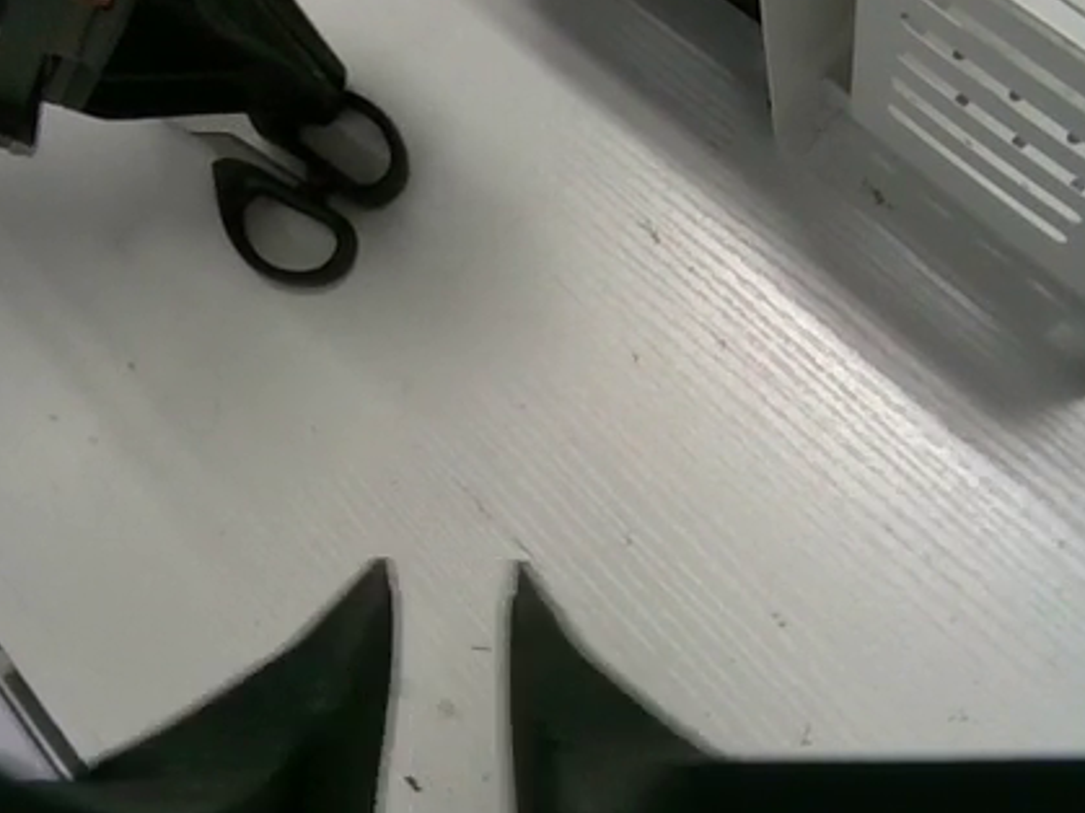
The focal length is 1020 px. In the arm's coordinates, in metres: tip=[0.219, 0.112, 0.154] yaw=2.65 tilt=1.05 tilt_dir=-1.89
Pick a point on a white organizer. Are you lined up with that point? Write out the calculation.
White organizer: at (1057, 27)
Going straight down, the gripper lands at: (614, 596)
Offset right in the image: about 0.088 m
Offset up in the image: about 0.081 m
Image right, in the arm's axes = (cos(yaw), sin(yaw)) = (cos(2.65), sin(2.65)) = (-0.882, 0.472)
Image up, in the arm's axes = (-sin(yaw), cos(yaw)) = (-0.472, -0.882)
Move = offset right * image right + offset up * image up = 0.088 * (-0.882, 0.472) + 0.081 * (-0.472, -0.882) = (-0.116, -0.030) m
New position = tip + move = (0.219, 0.112) + (-0.116, -0.030) = (0.103, 0.082) m
Distance to move = sqrt((-0.116)^2 + (-0.030)^2) = 0.120 m
Lined up (within 0.02 m)? 0.120 >= 0.02, so no
